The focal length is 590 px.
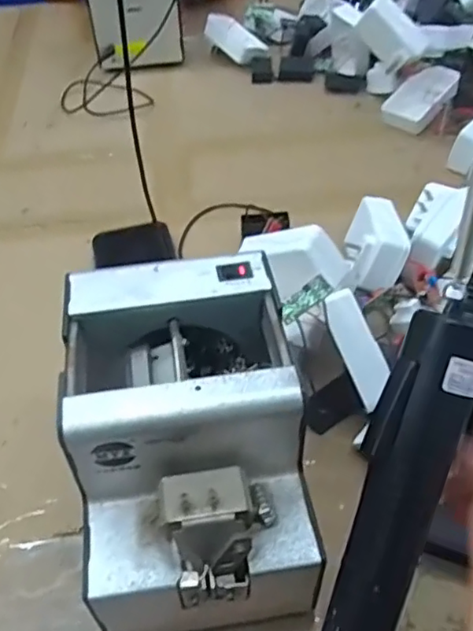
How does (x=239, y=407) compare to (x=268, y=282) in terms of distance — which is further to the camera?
(x=268, y=282)

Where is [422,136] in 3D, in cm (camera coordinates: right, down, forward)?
(22.8, -21.9, 74.2)

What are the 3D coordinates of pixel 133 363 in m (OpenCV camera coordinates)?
(-0.060, 0.028, 0.342)

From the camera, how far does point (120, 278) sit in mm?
360

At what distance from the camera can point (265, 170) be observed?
0.723 metres

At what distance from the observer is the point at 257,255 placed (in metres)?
0.373

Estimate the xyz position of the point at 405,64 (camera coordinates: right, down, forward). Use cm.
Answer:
(20.8, -31.0, 74.8)

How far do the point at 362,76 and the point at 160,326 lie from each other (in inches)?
24.16

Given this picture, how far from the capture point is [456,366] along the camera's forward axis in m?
0.279

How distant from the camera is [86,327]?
0.352 meters

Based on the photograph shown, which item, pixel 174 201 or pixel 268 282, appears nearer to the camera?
pixel 268 282

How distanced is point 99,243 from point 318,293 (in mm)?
268

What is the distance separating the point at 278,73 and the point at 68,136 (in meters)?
0.311

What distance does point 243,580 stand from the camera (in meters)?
0.307

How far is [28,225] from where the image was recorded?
2.100 ft

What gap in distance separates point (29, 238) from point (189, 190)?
0.186 metres

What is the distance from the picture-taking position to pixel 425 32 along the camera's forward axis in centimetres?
73.6

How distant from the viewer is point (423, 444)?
0.294 metres

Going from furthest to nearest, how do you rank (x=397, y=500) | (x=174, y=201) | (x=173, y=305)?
1. (x=174, y=201)
2. (x=173, y=305)
3. (x=397, y=500)

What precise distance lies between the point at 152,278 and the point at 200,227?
0.870 ft

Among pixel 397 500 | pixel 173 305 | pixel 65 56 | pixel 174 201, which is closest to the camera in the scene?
pixel 397 500

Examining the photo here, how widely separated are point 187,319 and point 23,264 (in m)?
0.303

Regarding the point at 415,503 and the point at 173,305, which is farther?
the point at 173,305
